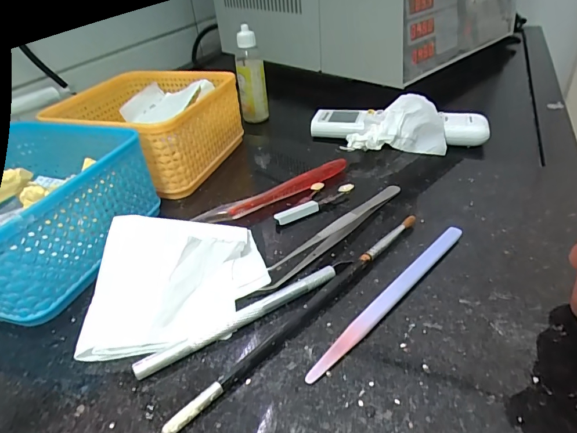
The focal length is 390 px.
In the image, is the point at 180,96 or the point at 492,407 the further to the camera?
the point at 180,96

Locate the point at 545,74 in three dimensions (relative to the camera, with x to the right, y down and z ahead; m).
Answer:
(0.589, -0.325, 0.898)

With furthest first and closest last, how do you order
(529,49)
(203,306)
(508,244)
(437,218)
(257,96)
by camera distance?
(529,49), (257,96), (437,218), (508,244), (203,306)

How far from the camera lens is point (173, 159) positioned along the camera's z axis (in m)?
0.29

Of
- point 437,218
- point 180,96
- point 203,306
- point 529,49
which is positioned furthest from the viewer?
point 529,49

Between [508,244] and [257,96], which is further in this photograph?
[257,96]

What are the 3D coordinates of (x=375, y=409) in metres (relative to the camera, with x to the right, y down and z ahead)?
(0.037, 0.082, 0.167)

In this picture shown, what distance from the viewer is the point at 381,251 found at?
24.0cm

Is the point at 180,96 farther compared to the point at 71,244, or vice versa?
the point at 180,96

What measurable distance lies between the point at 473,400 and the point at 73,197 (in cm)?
22.6

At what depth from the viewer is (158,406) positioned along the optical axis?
175mm

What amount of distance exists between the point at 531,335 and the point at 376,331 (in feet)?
0.24

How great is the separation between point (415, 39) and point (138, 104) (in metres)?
0.33

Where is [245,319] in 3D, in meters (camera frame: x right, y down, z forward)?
(-0.022, 0.054, 0.205)

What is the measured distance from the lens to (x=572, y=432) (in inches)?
6.03

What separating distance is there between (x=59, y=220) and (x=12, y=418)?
9.7 centimetres

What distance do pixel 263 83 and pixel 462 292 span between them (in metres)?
0.33

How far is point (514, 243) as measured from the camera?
0.24 metres

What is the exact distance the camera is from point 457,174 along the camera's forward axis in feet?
1.03

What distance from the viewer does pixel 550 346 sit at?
0.18 meters

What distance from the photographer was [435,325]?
7.81 inches

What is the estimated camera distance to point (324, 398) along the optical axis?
0.565ft

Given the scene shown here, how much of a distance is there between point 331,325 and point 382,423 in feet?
0.18
